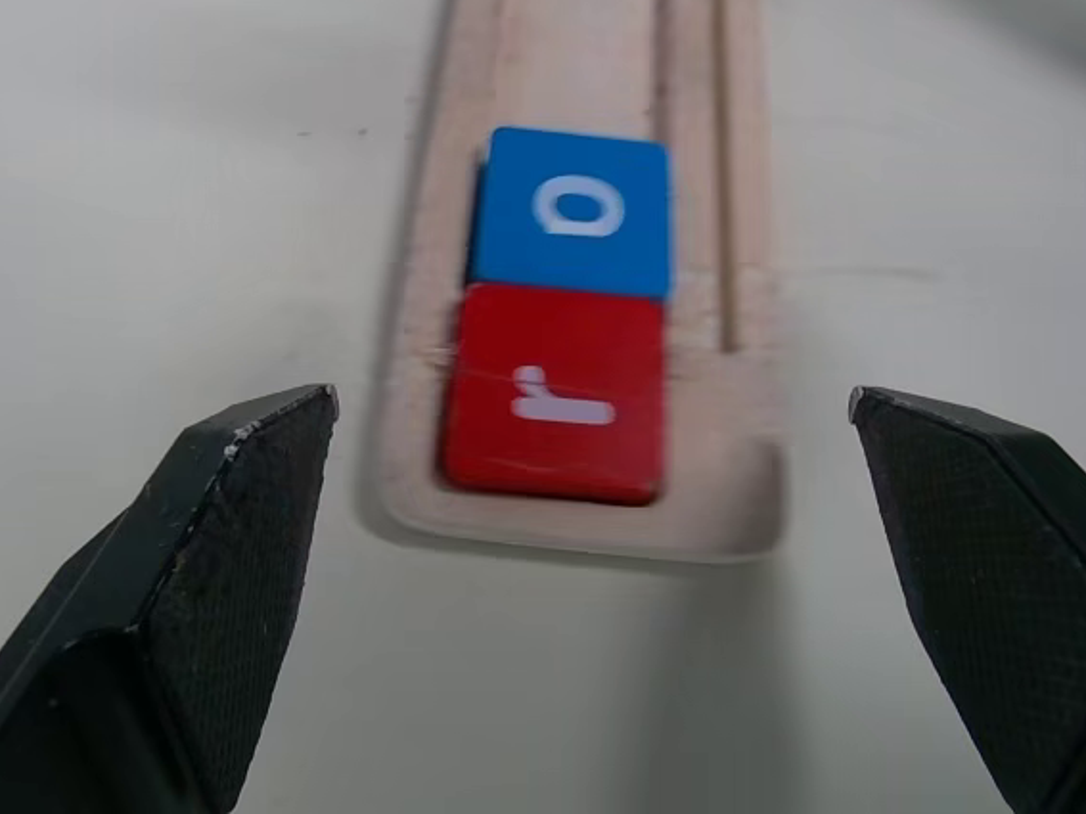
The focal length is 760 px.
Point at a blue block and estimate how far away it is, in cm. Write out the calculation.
Pixel: (575, 205)
Endpoints: (479, 202), (670, 222)
Size in the image = √((670 - 479)² + (222 - 202)²) = 192 px
True size ≈ 3.0 cm
Distance = focal length × true size / size in the image = 760 × 3.0 / 192 = 11.9 cm
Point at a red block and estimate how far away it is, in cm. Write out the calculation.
Pixel: (554, 410)
Endpoints: (452, 383), (662, 404)
Size in the image = √((662 - 452)² + (404 - 383)²) = 211 px
True size ≈ 3.0 cm
Distance = focal length × true size / size in the image = 760 × 3.0 / 211 = 10.8 cm
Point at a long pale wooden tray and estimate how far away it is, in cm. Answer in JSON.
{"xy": [606, 18], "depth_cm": 14.5}
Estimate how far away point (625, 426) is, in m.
0.11
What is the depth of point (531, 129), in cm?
12.6
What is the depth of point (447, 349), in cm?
11.3
